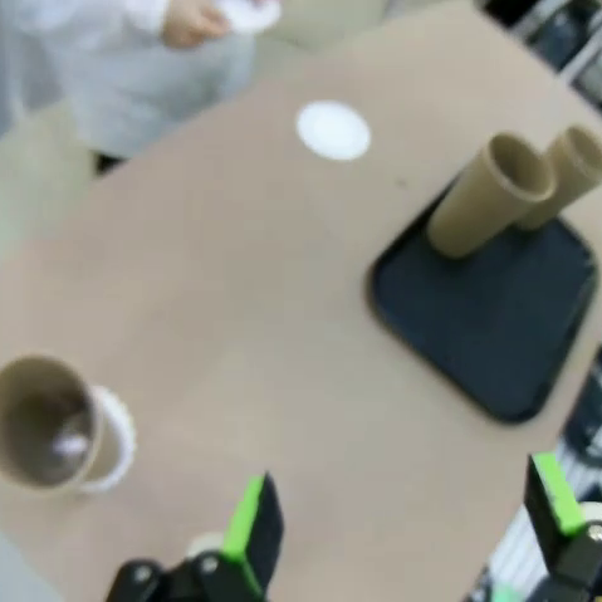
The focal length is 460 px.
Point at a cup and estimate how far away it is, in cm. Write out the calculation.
Pixel: (466, 221)
Edge pixels: (461, 174), (509, 222)
Size in pixels = sqrt((509 - 461)^2 + (222 - 174)^2) = 68 px
Physical size: about 7.3 cm
Depth = focal length * physical size / size in pixels = 460 * 7.3 / 68 = 49.4 cm
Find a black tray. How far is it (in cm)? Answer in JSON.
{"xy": [494, 318], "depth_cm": 54.9}
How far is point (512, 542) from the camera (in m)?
0.602
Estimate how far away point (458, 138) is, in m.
0.647
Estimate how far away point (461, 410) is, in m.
0.492
